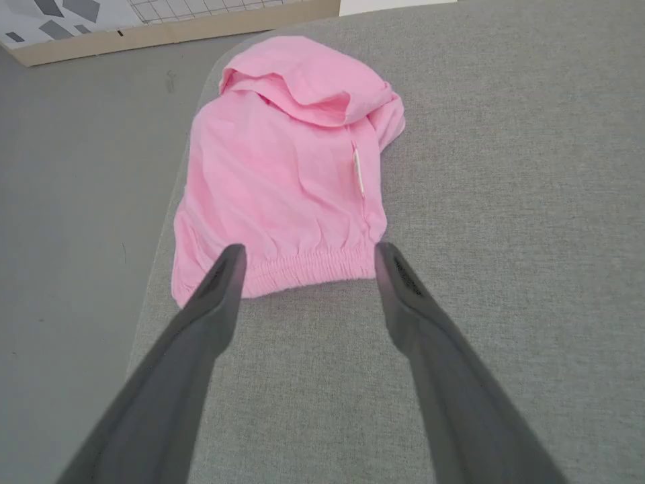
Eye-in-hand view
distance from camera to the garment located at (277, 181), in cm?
20.0 cm
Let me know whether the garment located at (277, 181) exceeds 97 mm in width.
yes
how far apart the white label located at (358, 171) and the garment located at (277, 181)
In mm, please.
49 mm
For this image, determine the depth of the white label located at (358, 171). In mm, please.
196 mm
